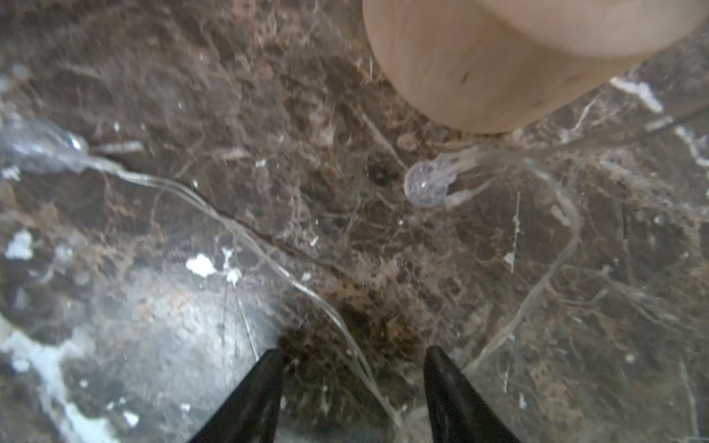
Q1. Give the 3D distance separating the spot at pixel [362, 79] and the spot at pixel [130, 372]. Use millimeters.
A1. 141 millimeters

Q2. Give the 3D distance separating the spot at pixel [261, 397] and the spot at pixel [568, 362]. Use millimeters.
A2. 130 millimeters

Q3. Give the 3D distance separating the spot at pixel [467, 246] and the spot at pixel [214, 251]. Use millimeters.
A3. 105 millimeters

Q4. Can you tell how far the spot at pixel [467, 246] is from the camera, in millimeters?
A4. 109 millimeters

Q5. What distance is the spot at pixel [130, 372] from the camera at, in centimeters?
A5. 9.3 centimeters

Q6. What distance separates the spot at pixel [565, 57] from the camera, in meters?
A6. 0.064 meters

